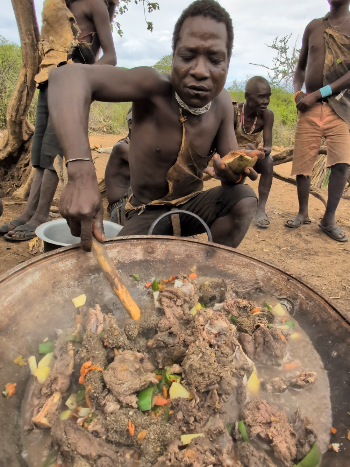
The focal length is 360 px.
Based on this photo, what's the distance between the white beaded necklace at (192, 108) and the fallen log at (290, 155) (meters)? A rough figure will do. Answer: It comes to 1.67 m.
Please report the distance between the lens and the fallen log at (290, 155). (in meters) A rough figure will do. Answer: The fallen log at (290, 155) sits about 2.62 m away.
farther from camera: the white beaded necklace at (192, 108) or pixel (331, 49)? Answer: The farther one is pixel (331, 49).
Depth ordering question: pixel (179, 398) in front of pixel (238, 306) relative to the camera? Answer yes or no. Answer: Yes
Distance, pixel (238, 306) to pixel (331, 49) (meters)? A rough figure will do. Answer: About 1.68 m, straight-line.
Distance between pixel (145, 321) and pixel (179, 398) please
(in meters) A rough figure will do. Answer: Just about 0.20 m.
Pixel (145, 321): less than 1.9 m from camera? Answer yes or no. Answer: Yes
